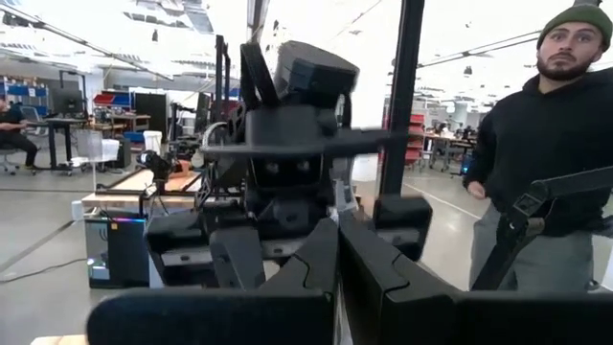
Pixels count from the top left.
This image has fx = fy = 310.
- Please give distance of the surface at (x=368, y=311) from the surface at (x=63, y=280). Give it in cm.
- Around 295.3 cm
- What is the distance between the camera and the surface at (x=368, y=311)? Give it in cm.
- Around 7.3 cm
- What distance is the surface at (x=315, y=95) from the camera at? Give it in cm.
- Around 22.6 cm
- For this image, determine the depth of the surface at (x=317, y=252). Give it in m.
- Around 0.075 m
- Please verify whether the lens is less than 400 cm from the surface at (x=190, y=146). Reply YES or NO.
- YES
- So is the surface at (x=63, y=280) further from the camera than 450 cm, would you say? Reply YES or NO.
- NO
